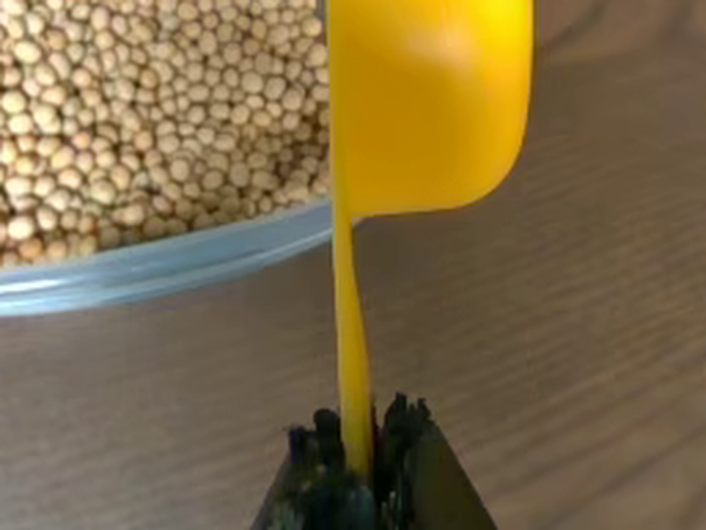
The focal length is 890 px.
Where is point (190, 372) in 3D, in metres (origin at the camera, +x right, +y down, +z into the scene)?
(-0.055, 0.035, 0.304)

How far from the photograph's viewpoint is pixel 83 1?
26.7cm

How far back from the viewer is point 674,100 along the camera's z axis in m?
0.363

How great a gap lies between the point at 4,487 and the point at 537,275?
19.7cm

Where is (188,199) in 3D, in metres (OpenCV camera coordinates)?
(-0.050, -0.020, 0.269)

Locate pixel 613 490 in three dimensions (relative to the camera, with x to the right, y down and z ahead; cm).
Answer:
(9.3, 8.0, 32.7)

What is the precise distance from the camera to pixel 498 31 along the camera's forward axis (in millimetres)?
119

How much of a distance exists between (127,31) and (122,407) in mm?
122

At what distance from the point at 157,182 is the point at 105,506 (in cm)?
10.6

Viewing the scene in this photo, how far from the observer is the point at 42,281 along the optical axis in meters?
0.229

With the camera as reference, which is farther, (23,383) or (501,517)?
(501,517)

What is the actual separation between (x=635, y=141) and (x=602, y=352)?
8.7cm

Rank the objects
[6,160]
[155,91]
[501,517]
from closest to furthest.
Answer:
[6,160], [155,91], [501,517]

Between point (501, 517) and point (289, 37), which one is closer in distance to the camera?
point (289, 37)

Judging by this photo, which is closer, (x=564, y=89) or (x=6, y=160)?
(x=6, y=160)

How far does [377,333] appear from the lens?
319 mm

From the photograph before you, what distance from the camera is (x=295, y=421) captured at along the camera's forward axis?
1.009 ft

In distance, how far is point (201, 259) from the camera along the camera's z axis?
0.240m

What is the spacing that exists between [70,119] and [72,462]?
0.111 metres

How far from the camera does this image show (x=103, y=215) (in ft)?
0.840

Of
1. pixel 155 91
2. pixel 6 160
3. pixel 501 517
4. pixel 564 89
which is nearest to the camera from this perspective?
pixel 6 160

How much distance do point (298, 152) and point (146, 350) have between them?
0.084 metres

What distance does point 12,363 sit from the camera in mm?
292
